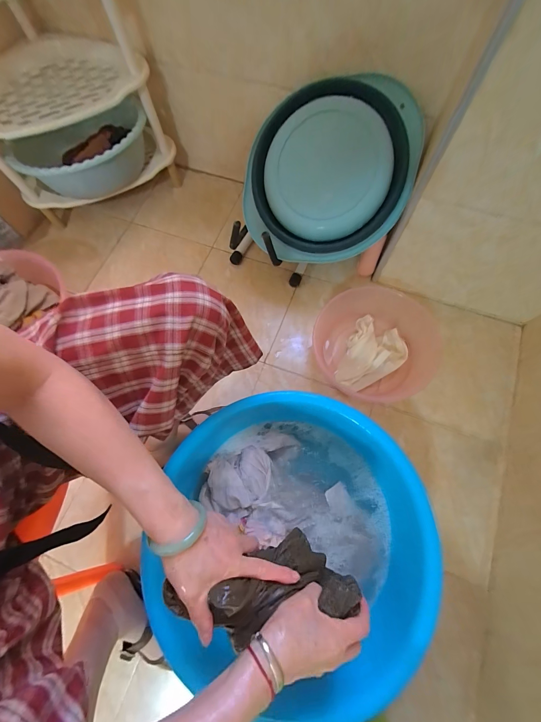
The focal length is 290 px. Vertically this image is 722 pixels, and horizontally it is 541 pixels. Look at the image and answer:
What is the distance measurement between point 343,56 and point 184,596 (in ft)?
3.497

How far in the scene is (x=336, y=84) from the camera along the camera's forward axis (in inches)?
22.79

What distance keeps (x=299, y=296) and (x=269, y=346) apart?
186 millimetres

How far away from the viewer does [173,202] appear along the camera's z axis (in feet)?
3.121

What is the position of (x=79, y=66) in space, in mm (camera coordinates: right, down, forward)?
(-503, -777, 753)

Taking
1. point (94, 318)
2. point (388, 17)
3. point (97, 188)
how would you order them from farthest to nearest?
point (97, 188), point (388, 17), point (94, 318)

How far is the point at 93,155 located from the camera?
704 mm

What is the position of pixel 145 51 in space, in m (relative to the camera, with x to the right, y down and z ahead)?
(-0.314, -0.774, 0.714)

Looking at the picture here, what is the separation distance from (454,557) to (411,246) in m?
0.704

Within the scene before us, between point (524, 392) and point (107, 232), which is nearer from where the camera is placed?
point (524, 392)

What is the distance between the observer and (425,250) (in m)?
0.682

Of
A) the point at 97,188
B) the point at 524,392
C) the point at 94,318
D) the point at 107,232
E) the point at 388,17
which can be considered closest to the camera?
the point at 94,318

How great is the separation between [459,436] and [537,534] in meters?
0.213

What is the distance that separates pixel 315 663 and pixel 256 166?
0.873 metres

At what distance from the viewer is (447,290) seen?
0.763 meters

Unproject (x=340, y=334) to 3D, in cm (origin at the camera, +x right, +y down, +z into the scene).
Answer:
(19.4, -7.2, 79.0)

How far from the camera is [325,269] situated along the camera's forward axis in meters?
0.853

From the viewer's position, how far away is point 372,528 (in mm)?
577

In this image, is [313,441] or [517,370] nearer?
[313,441]

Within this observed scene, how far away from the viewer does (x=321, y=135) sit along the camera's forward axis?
62.6cm

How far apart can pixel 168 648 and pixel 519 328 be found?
41.04 inches

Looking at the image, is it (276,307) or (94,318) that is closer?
(94,318)

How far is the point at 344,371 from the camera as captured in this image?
0.726m
